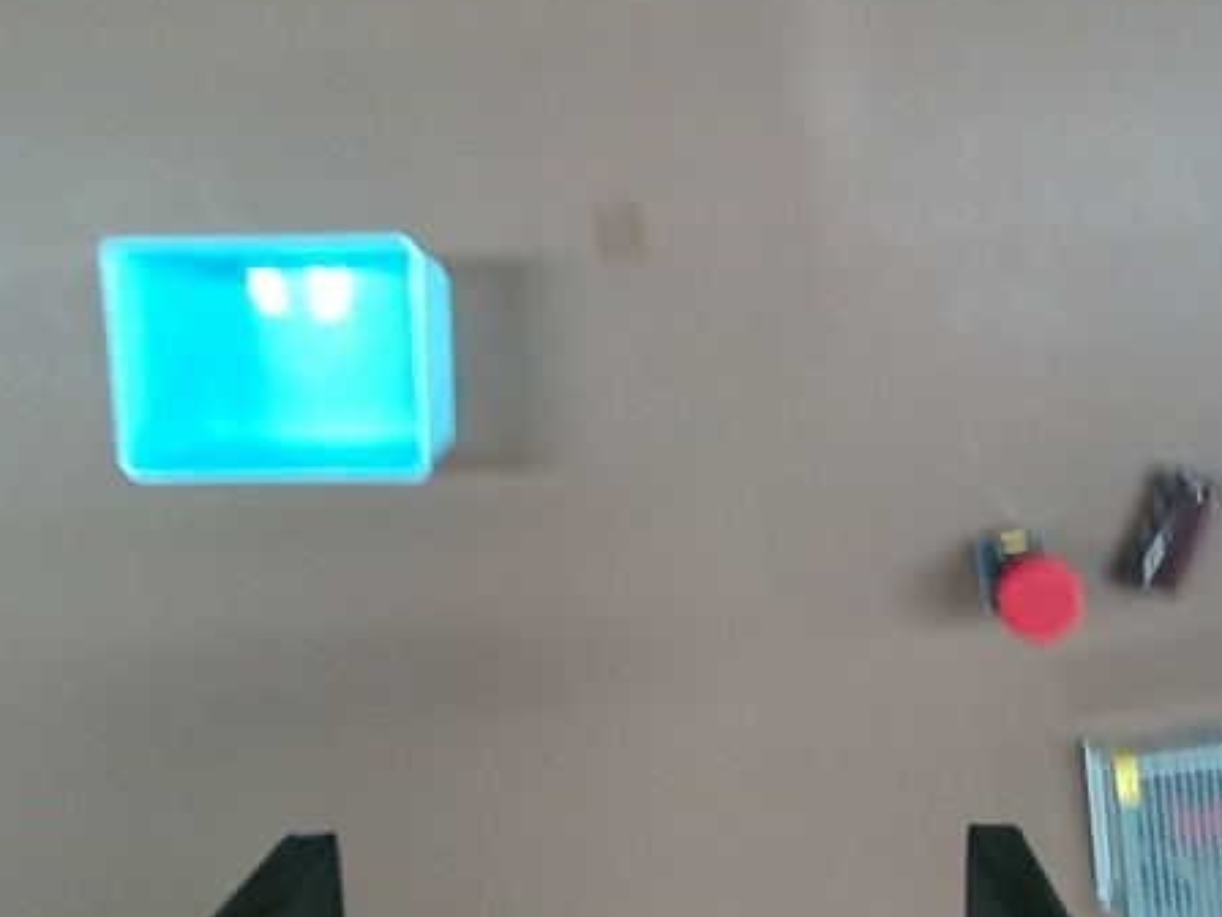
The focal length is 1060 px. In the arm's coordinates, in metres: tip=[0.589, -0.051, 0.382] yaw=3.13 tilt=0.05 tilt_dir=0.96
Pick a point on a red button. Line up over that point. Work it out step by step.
Red button: at (1040, 593)
Spot straight below the gripper: (727, 476)
Gap right in the image ~ 0.144 m
Gap up in the image ~ -0.044 m
Image right, in the arm's axes = (cos(yaw), sin(yaw)) = (cos(3.13), sin(3.13)) = (-1.000, 0.012)
Image up, in the arm's axes = (-sin(yaw), cos(yaw)) = (-0.012, -1.000)
Move = gap right * image right + gap up * image up = 0.144 * (-1.000, 0.012) + (-0.044) * (-0.012, -1.000) = (-0.143, 0.046) m
Target = tip + move = (0.589, -0.051) + (-0.143, 0.046) = (0.446, -0.005) m
Distance to move = sqrt((-0.143)**2 + 0.046**2) = 0.150 m
Lined up before the move (within 0.02 m)? 0.150 >= 0.02, so no
